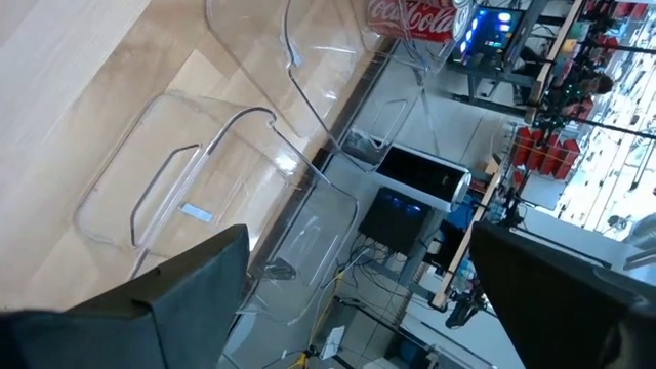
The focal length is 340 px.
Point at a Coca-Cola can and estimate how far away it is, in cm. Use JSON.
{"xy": [400, 18], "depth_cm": 41.9}
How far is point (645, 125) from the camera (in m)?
3.153
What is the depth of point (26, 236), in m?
0.242
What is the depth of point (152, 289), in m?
0.064
